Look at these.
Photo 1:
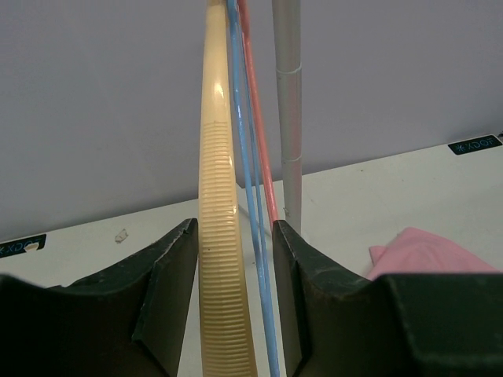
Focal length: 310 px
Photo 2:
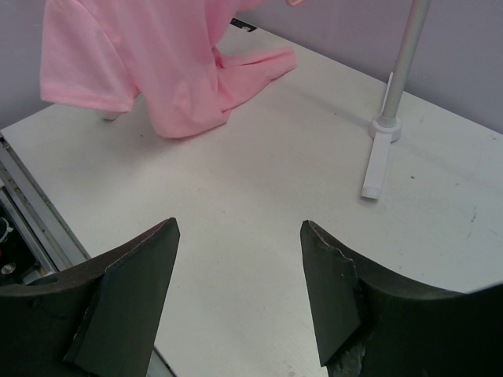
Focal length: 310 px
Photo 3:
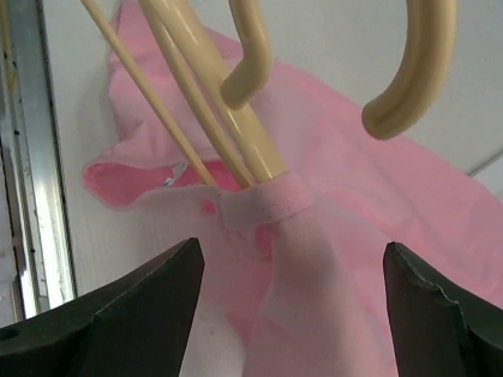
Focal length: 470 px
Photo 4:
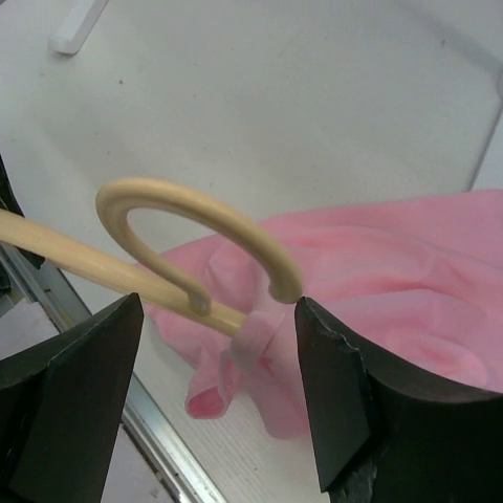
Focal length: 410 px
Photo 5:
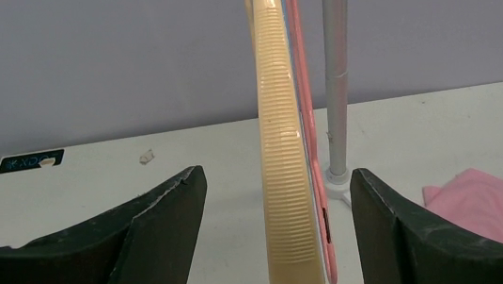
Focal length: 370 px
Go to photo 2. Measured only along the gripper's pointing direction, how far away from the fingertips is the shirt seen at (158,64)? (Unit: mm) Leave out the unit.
375
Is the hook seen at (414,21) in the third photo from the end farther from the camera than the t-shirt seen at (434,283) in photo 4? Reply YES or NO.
NO
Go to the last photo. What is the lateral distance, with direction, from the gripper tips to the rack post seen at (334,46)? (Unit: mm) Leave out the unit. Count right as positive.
+44
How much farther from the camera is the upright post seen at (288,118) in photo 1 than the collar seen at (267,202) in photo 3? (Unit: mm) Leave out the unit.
135
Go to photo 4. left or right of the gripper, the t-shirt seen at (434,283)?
right
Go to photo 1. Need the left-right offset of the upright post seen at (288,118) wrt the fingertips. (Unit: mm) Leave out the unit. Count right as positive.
+44
